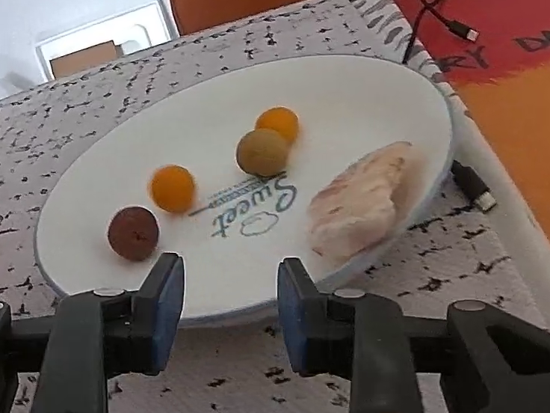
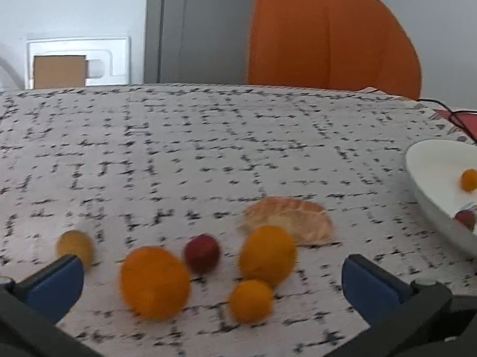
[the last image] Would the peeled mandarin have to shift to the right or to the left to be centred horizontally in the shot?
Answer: right
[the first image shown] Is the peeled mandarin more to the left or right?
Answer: left
